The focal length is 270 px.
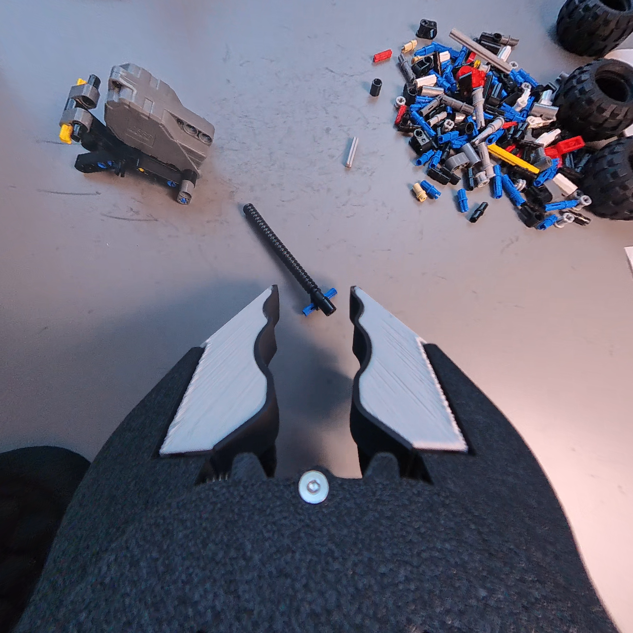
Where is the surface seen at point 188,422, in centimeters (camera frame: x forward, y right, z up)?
(6.8, -3.3, -2.7)

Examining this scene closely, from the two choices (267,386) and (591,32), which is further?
(591,32)

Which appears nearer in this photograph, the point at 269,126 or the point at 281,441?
the point at 281,441

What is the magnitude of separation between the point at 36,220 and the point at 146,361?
11.5 centimetres

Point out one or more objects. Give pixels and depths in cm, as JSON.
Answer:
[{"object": "ribbed black rod", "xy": [284, 256], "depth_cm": 16.0}, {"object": "blue pin", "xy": [331, 293], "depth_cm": 16.0}]

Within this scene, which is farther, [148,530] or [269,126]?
[269,126]

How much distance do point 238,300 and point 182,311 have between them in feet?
0.11

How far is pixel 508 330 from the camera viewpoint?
6.62 inches

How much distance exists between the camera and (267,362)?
0.348 ft

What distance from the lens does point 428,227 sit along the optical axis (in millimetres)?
181

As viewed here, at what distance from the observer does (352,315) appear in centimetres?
13.1

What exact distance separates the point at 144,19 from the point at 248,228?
192mm

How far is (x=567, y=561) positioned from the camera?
0.05 metres

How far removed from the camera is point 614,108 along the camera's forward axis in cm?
18.0

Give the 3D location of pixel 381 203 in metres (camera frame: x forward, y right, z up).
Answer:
(0.182, 0.045, 0.077)

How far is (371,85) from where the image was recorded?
20.3 cm

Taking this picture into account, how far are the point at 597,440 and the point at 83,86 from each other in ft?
1.14

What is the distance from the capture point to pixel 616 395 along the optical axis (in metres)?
0.16
